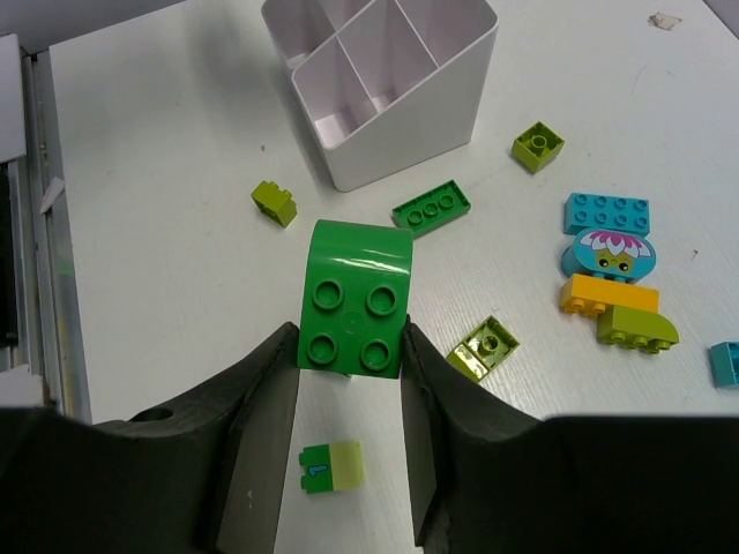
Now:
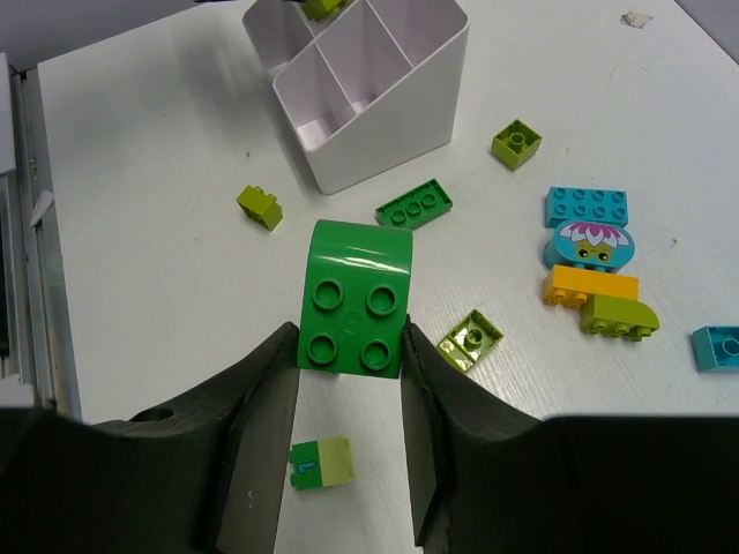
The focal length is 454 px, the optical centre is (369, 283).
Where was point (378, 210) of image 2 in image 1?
[394, 210]
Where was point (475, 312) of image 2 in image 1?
[491, 318]
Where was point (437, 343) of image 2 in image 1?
[451, 348]
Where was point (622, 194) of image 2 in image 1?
[645, 203]
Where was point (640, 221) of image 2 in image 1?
[661, 231]
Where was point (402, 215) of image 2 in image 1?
[419, 216]
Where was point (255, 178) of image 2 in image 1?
[270, 173]
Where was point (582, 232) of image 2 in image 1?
[603, 241]
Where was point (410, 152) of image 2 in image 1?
[429, 152]
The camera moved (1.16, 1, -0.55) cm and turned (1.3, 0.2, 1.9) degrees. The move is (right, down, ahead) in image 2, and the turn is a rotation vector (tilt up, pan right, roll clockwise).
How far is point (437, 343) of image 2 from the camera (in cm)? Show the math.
Match in image 1: (451, 348)
Lens distortion: small
Corrected for the turn = (451, 348) rotated by (-1.3, -0.2, -1.9) degrees = (452, 356)
Disparity in x = 452 - 437 = 15 px
Pixels from centre = 452 - 369 = 83 px
Depth = (focal length · move right - pixels from centre · move ahead) / disparity = (454 · 1.16 - 83 · (-0.55)) / 15 = (526.64 - (-45.65)) / 15 = 572.29 / 15 = 38.2 cm
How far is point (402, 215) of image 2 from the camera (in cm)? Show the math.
Match in image 1: (419, 216)
Lens distortion: small
Corrected for the turn = (419, 216) rotated by (-1.3, -0.2, -1.9) degrees = (415, 225)
Disparity in x = 415 - 402 = 13 px
Pixels from centre = 415 - 369 = 46 px
Depth = (focal length · move right - pixels from centre · move ahead) / disparity = (454 · 1.16 - 46 · (-0.55)) / 13 = (526.64 - (-25.3)) / 13 = 551.94 / 13 = 42.5 cm
